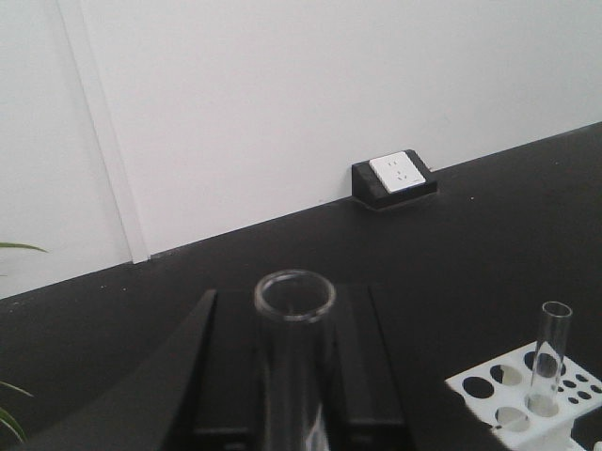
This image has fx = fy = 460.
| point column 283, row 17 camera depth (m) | 0.767 |
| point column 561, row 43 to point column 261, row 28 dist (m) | 0.729 |
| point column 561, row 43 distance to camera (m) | 1.061 |
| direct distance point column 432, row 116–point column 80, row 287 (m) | 0.740 |
